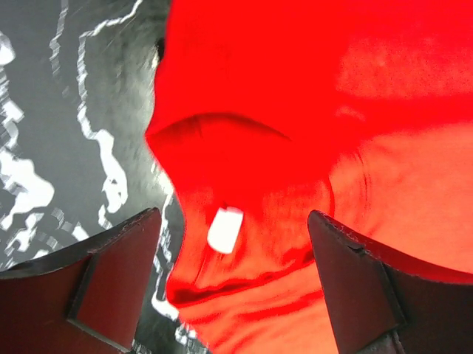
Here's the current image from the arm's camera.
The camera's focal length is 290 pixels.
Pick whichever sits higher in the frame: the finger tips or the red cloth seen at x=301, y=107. The red cloth seen at x=301, y=107.
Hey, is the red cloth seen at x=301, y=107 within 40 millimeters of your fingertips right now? No.
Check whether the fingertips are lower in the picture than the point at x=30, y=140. Yes.
